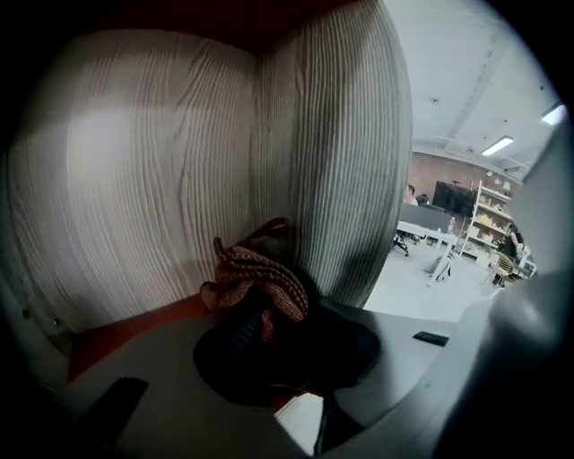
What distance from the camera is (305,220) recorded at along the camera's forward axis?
0.337 ft

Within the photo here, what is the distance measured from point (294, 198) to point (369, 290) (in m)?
0.097

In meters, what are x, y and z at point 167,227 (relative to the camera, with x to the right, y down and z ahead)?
(-0.106, -0.002, 0.097)

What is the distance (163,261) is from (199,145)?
0.111 meters

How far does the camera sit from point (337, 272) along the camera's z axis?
9.6cm

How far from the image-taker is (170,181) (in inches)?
3.60

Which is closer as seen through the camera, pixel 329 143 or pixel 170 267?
pixel 329 143

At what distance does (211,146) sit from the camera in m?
0.102

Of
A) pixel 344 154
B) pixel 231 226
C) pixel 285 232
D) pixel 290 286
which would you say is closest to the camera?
pixel 344 154

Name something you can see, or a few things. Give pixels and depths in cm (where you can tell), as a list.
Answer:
- grey wood walls (332, 161): 7.2 cm
- red compartment floor (135, 326)
- bunched reddish-brown knitted cloth (256, 278): 8.6 cm

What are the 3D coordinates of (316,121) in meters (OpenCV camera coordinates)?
(0.022, -0.080, 0.084)

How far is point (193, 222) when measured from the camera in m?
0.121

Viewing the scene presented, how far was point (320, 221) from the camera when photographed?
96 millimetres

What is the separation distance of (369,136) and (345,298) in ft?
0.365

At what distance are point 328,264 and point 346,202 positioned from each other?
4.9 centimetres

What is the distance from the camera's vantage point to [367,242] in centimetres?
7.3

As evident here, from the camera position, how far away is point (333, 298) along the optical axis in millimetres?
101

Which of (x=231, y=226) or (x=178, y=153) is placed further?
(x=231, y=226)
